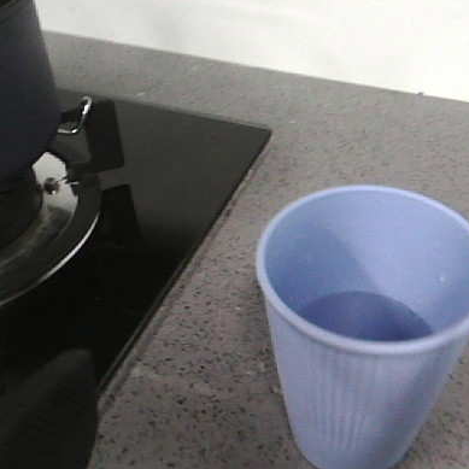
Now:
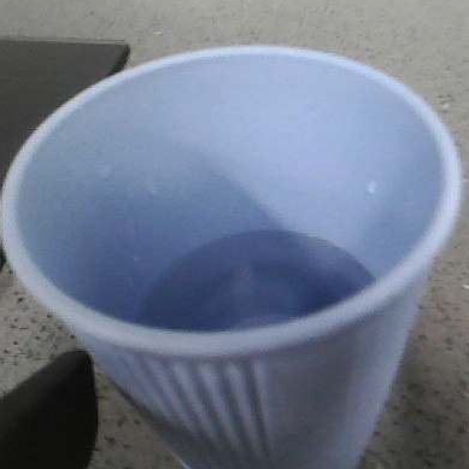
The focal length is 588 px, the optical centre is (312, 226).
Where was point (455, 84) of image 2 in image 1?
out of view
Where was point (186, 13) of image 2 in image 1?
[315, 108]
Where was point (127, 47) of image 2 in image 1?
[269, 131]
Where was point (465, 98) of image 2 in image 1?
out of view
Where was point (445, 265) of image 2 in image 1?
out of view
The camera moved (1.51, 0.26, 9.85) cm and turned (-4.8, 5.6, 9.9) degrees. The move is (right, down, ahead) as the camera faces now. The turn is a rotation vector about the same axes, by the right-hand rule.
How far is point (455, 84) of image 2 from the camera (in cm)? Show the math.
Same point in image 1: out of view, so can't triangulate
Depth ≈ 31.9 cm
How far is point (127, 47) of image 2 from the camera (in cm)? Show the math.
Same point in image 1: (269, 131)
Lens distortion: small
Corrected for the turn = (269, 131) rotated by (4.8, -5.6, -9.9) degrees = (189, 92)
Parallax in x = 189 − 127 = 62 px
Pixels from centre = 189 − 312 = -123 px
Depth = (focal length × move right − pixels from centre × move ahead) / parallax = (588 × 1.51 − (-123) × 9.85) / 62 = (887.88 − (-1211.55)) / 62 = 2099.43 / 62 = 33.9 cm
